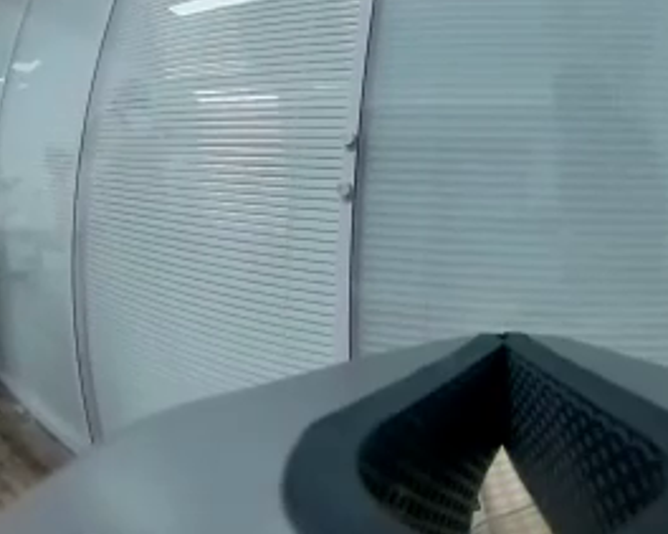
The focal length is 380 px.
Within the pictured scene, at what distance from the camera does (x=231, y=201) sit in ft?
3.214

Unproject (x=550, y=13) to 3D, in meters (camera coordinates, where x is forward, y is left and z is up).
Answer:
(0.551, -0.392, 0.494)

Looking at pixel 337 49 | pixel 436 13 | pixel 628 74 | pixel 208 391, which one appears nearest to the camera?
pixel 628 74

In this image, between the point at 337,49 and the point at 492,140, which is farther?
the point at 337,49

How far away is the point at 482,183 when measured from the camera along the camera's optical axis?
67.2 cm

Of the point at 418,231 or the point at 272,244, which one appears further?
the point at 272,244

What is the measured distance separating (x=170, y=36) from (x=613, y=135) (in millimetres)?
1243

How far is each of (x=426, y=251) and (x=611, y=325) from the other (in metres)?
0.383

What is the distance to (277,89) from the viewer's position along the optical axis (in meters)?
0.887

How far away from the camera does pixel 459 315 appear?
73.1 centimetres

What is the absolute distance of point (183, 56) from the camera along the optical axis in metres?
1.050

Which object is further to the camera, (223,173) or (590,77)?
(223,173)

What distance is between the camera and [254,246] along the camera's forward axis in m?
0.956

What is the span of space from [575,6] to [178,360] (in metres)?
1.321

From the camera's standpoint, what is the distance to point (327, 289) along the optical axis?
868 millimetres

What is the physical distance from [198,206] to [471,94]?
736 millimetres

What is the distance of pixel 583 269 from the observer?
60.1cm

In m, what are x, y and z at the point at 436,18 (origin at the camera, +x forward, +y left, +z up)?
(0.672, -0.179, 0.512)

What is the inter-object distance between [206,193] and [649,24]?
1.103 metres

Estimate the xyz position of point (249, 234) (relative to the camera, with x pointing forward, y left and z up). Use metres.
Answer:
(0.961, 0.199, 0.073)

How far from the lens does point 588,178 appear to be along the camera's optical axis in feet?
1.870

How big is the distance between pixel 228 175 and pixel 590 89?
2.791 ft

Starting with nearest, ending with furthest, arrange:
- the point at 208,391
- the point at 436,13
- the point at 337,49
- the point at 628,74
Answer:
the point at 628,74
the point at 436,13
the point at 337,49
the point at 208,391
